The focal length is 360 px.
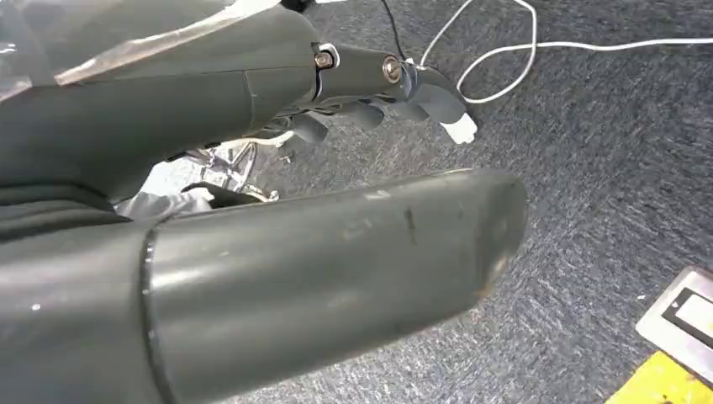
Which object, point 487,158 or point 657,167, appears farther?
point 487,158

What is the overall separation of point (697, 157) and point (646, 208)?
90 mm

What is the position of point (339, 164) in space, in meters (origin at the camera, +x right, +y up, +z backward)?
(-0.057, 0.096, -0.873)

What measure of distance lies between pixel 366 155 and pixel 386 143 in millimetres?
56

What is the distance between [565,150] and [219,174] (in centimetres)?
85.2

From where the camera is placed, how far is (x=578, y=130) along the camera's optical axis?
1.915 ft

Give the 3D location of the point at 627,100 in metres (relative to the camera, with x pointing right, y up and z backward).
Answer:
(0.412, 0.161, -0.554)

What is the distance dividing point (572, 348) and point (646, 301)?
0.374 ft

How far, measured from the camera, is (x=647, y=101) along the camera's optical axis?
1.763 ft

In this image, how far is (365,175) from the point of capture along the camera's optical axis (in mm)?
815

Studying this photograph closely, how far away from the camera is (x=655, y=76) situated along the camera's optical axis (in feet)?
1.78

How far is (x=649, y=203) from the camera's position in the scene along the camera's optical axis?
0.50 metres

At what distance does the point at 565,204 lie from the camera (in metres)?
0.56

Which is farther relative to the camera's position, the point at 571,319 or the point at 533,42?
the point at 533,42

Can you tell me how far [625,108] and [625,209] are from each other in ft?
0.54

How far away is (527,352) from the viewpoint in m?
0.53

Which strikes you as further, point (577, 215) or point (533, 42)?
point (533, 42)

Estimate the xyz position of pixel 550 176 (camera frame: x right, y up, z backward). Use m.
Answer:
(0.307, 0.045, -0.587)

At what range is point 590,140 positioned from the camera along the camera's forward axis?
1.862 feet

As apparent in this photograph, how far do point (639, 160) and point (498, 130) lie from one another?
0.22m

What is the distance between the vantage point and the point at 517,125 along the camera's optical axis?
2.119 ft
